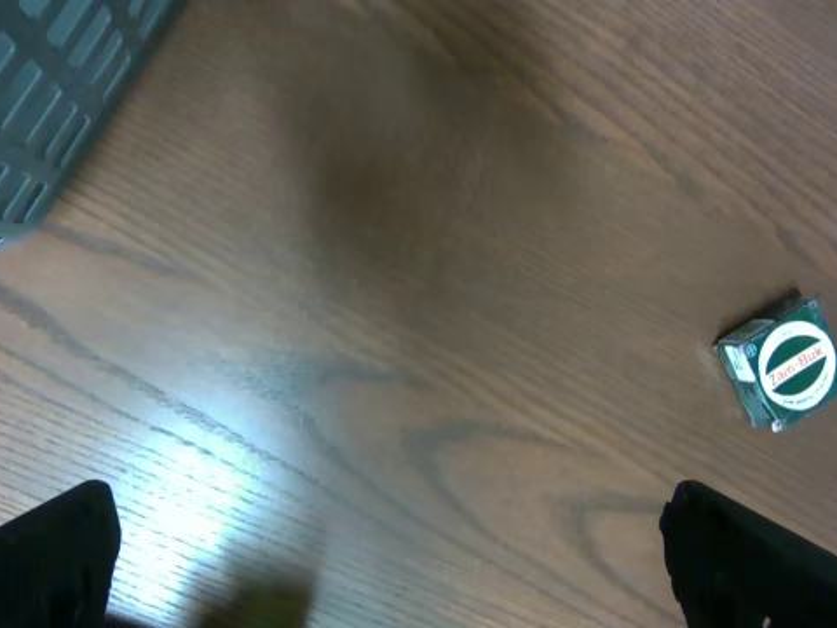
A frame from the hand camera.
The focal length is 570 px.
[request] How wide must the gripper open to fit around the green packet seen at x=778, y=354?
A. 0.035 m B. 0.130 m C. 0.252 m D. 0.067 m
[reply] D
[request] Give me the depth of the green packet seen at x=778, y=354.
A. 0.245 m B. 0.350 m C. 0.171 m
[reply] B
